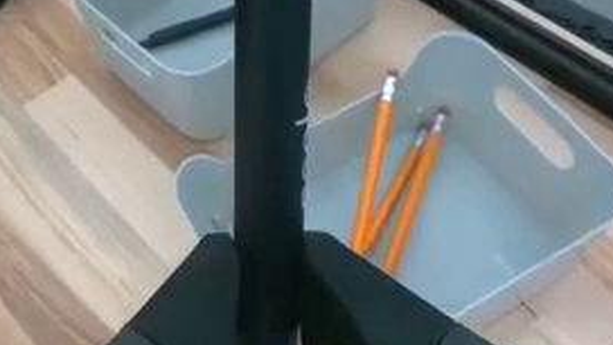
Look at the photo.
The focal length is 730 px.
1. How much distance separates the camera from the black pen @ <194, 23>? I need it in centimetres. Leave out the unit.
53.1
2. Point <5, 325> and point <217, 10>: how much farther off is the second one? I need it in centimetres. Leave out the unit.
13.3
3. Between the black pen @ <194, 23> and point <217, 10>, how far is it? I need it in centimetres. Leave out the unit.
2.4
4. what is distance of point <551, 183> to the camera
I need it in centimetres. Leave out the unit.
42.4
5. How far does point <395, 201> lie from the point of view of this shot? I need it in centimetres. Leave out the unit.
45.1
